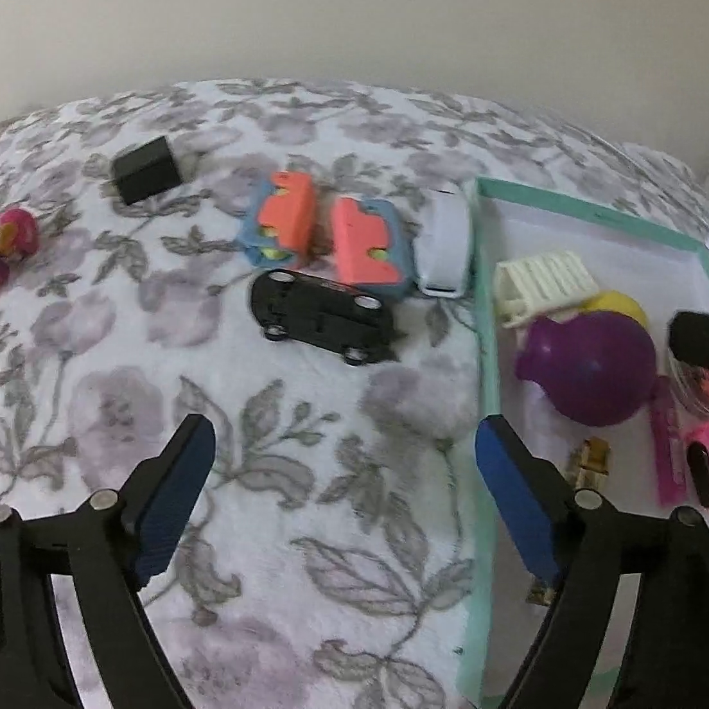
farther object (the black car-like toy at (x=331, y=316) | the purple bulb-shaped toy at (x=595, y=365)) = the black car-like toy
the black car-like toy at (x=331, y=316) overall length = 2.9 inches
gripper opening for the black car-like toy at (x=331, y=316) = 1.3 inches
